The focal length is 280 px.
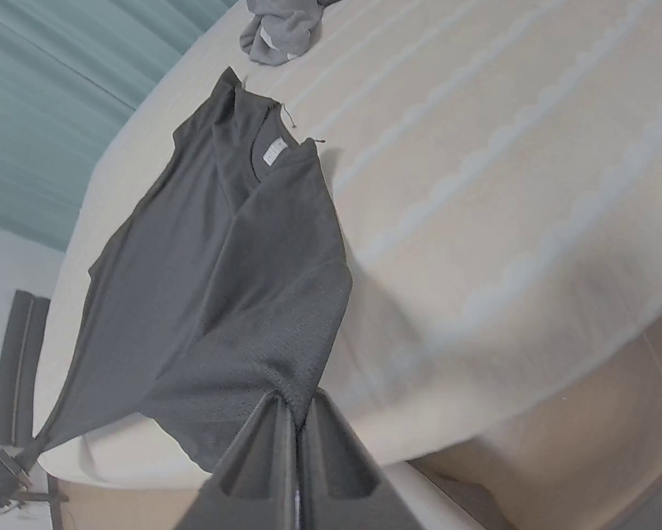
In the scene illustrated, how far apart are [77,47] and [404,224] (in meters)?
1.80

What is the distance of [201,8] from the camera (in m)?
0.97

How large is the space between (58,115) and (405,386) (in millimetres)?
2040

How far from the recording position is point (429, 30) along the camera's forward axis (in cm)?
24.1

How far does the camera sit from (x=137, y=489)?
264 mm

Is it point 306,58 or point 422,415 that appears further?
point 306,58

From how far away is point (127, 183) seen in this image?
58.6 centimetres

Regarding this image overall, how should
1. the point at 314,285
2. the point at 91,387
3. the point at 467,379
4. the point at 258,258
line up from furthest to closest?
the point at 91,387 → the point at 258,258 → the point at 314,285 → the point at 467,379

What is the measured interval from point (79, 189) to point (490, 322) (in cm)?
234.6

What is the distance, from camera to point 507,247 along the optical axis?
0.517ft

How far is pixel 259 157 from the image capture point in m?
0.30

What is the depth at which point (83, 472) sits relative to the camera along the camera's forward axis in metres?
0.31

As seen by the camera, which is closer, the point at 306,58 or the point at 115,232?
the point at 306,58

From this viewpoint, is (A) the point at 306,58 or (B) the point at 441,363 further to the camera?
(A) the point at 306,58

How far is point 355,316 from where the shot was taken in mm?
191

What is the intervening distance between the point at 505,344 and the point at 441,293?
0.156 ft

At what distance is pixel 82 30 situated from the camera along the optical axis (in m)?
0.77

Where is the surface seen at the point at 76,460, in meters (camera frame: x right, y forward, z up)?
(-0.454, 0.332, -0.382)

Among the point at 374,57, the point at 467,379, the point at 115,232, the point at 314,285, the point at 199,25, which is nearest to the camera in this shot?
the point at 467,379

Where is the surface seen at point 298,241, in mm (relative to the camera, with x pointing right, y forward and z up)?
(-25, 217, 18)

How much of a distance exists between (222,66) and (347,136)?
50.2 cm

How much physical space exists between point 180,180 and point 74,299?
51.6 centimetres

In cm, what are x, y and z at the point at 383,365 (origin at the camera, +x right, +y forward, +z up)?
(3.4, 17.2, -6.2)
